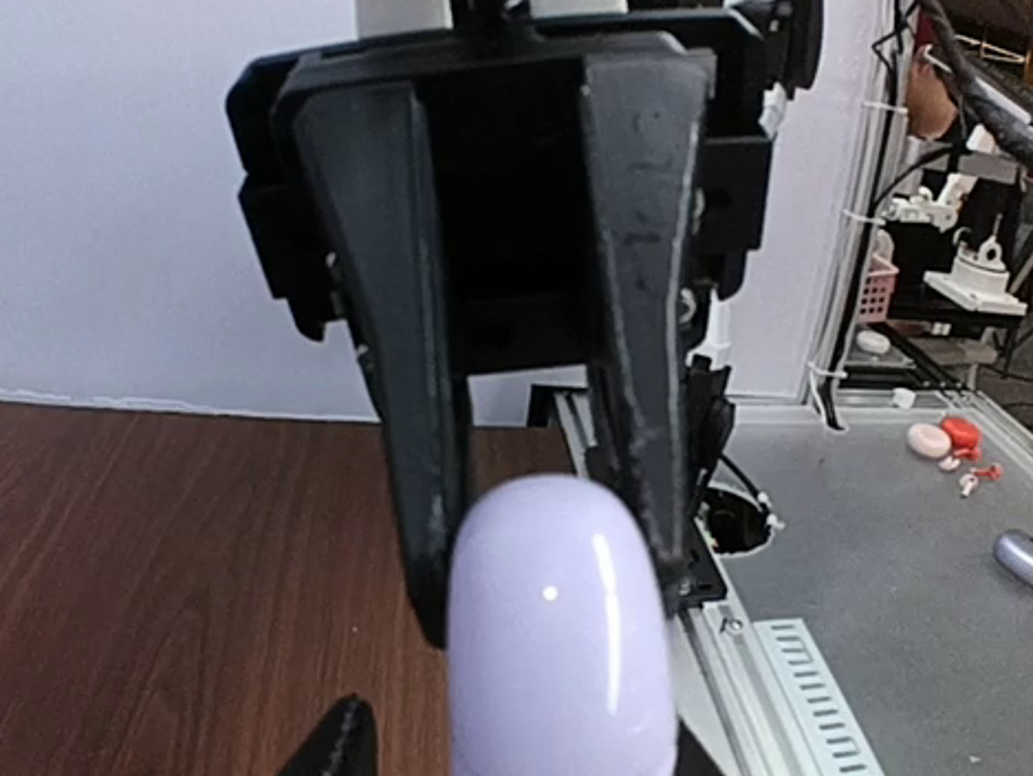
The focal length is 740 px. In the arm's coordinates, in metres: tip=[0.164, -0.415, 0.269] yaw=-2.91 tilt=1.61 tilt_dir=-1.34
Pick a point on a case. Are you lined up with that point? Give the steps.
Case: at (560, 658)
Going straight down, the gripper lands at: (503, 734)
Gap right in the picture ≈ 0.003 m
Gap up in the picture ≈ -0.021 m (as if seen from straight overhead; perspective puts the point's pixel above the landing spot)
Picture right, in the arm's axes = (cos(yaw), sin(yaw)) = (cos(-2.91), sin(-2.91)) = (-0.973, -0.230)
Picture up, in the arm's axes = (-sin(yaw), cos(yaw)) = (0.230, -0.973)
Move = gap right × picture right + gap up × picture up = 0.003 × (-0.973, -0.230) + (-0.021) × (0.230, -0.973) = (-0.008, 0.020) m
Goal = tip + move = (0.164, -0.415) + (-0.008, 0.020) = (0.156, -0.395) m
Distance to move = √((-0.008)² + 0.020²) = 0.022 m
Lined up (within 0.02 m)? 0.022 ≥ 0.02, so no
